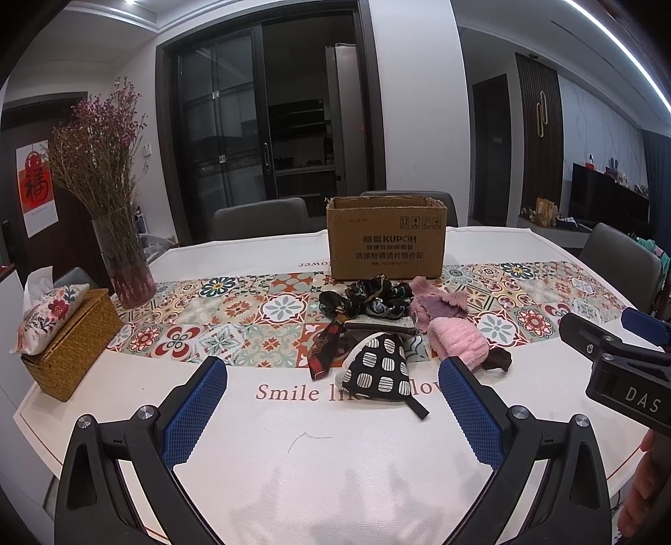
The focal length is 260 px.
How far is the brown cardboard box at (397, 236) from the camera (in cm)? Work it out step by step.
True span ≈ 22.9 cm
Opposite edges: (328, 238), (445, 236)
Span in pixels = √((445 - 328)² + (238 - 236)²) = 117 px
Distance from the camera = focal length × true span / span in pixels = 260 × 22.9 / 117 = 50.9 cm
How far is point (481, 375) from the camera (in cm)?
28.7
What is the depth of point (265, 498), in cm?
18.1
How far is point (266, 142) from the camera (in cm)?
148.6
